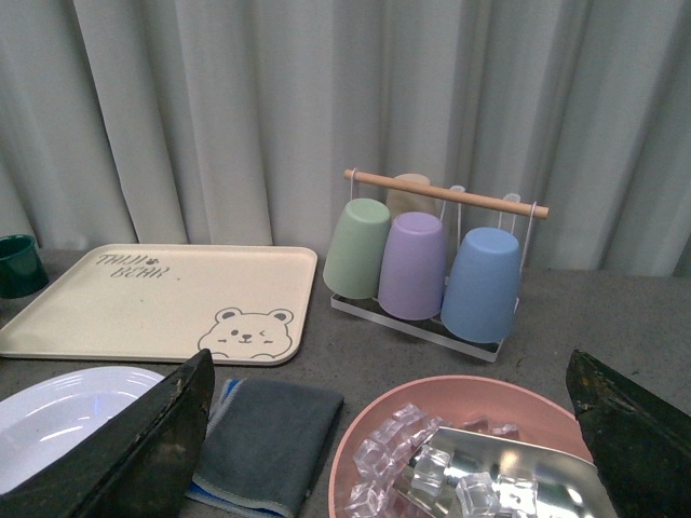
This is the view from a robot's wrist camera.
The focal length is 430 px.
how far to the cup rack at (x=430, y=329) from the fingertips
44.6 cm
How far must the end effector move forward until its tips are level with the plate at (x=51, y=416)?
20.8 cm
Is the grey cloth at (x=267, y=432) positioned to the left or right of the gripper in this frame?
Left
